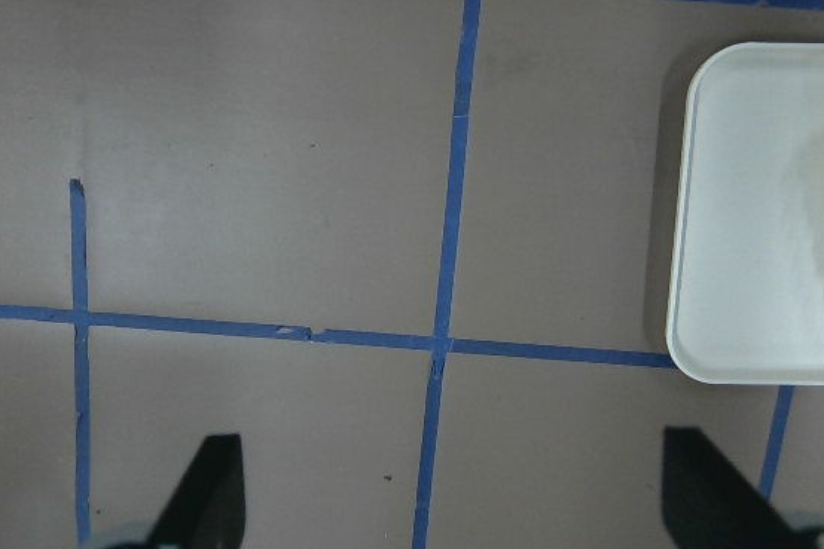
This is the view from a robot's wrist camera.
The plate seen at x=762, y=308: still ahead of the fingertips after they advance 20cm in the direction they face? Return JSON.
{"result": true}
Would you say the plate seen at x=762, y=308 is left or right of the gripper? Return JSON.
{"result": "right"}
